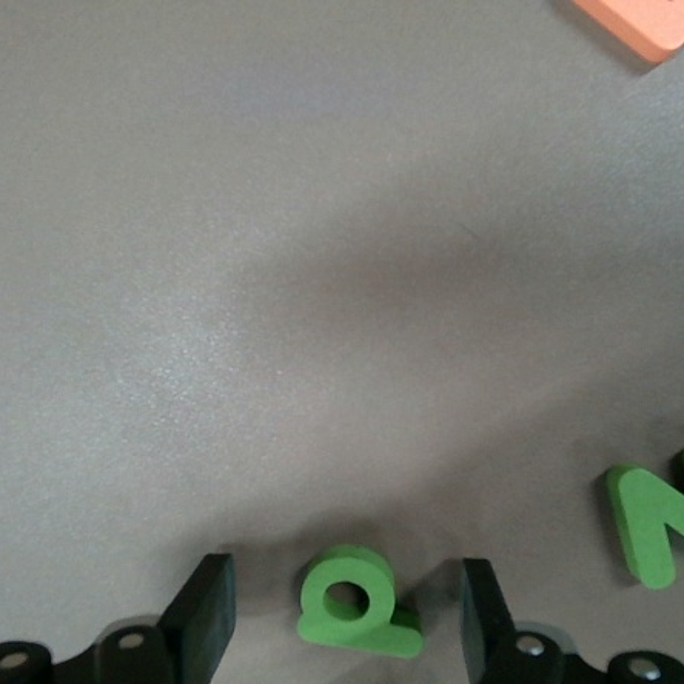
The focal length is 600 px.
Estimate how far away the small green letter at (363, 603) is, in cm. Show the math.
Real size ≈ 2.5 cm
Edge pixels: (356, 649), (372, 551)
Size in the image = sqrt((372 - 356)^2 + (649 - 551)^2) = 99 px
Depth = focal length * real size / size in the image = 600 * 2.5 / 99 = 15.2 cm
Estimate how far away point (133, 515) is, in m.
0.157
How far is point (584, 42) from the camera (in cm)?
14.3
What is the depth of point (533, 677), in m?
0.103
